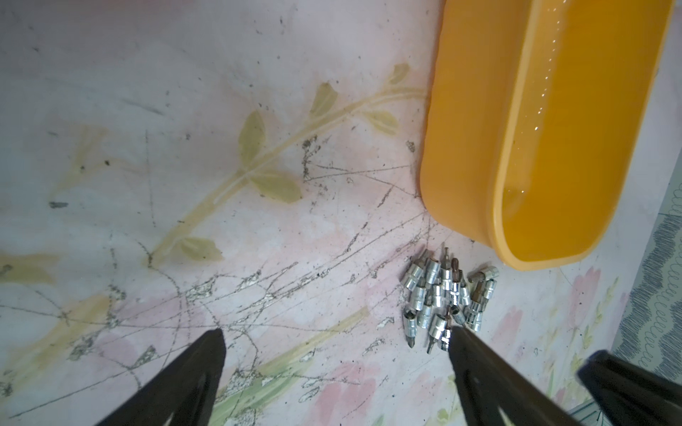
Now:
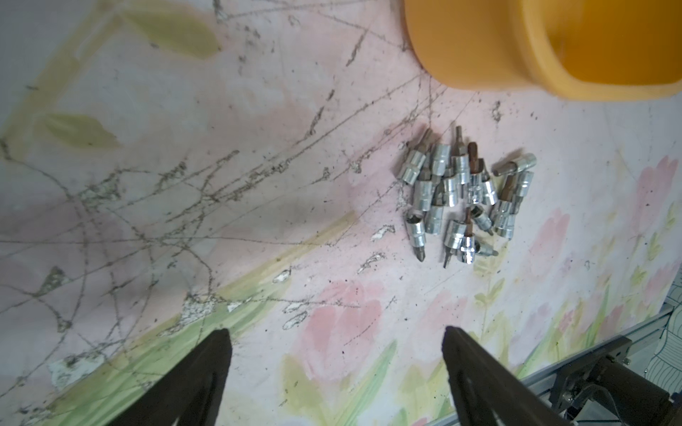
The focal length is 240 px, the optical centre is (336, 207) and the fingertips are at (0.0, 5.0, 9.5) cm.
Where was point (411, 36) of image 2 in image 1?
[421, 190]
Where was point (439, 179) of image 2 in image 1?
[430, 286]
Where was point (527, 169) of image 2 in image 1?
[492, 278]
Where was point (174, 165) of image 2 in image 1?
[253, 272]
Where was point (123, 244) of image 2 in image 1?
[203, 329]
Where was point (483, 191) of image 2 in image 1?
[461, 295]
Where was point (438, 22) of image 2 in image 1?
[443, 200]
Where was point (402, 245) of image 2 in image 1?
[397, 333]
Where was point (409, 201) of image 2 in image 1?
[407, 299]
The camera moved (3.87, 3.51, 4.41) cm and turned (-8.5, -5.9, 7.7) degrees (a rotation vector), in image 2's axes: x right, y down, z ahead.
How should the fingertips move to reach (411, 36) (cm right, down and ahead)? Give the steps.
Match in image 1: (421, 190)
Lens distortion: small, but non-square pixels can throw off triangulation
Depth by eye ≈ 11.8 cm
Right of the camera ≈ 3.7 cm
Down from the camera ≈ -7.9 cm
From the fingertips = (right, down, depth) - fingertips = (3.7, -7.9, 11.8) - (0.0, 5.0, 9.5) = (3.7, -12.9, 2.3) cm
If I closed now, would that point be between the fingertips? no
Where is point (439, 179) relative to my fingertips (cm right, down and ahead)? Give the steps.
Match in image 1: (430, 286)
Lens distortion: small, but non-square pixels can throw off triangulation
Depth by eye ≈ 15.0 cm
Right of the camera ≈ 6.5 cm
Down from the camera ≈ -1.6 cm
From the fingertips = (right, down, depth) - fingertips = (6.5, -1.6, 15.0) - (0.0, 5.0, 9.5) = (6.5, -6.6, 5.5) cm
If I closed now, would that point be between the fingertips? no
